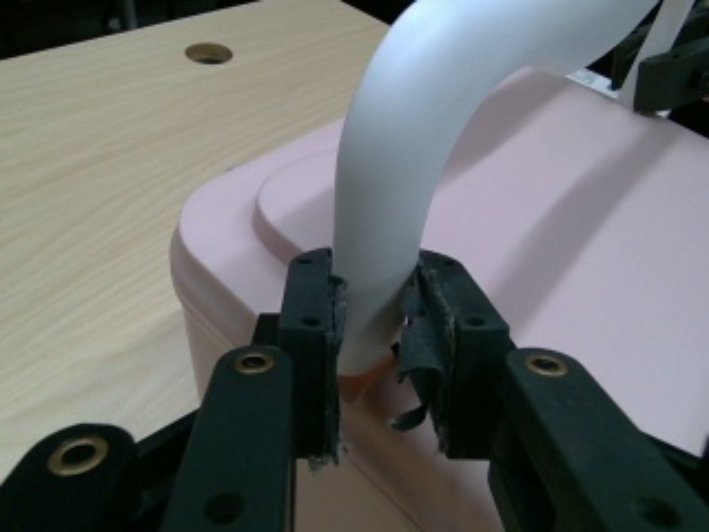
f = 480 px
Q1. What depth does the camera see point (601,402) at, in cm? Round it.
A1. The camera is 6 centimeters from point (601,402).

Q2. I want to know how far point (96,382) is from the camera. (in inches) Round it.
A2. Around 10 inches.

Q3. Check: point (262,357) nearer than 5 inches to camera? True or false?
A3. true

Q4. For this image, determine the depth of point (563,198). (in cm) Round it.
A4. Around 17 centimeters.

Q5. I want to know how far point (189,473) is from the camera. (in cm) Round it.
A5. 5 centimeters from the camera.

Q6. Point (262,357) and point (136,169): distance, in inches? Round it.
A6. I'd say 13 inches.

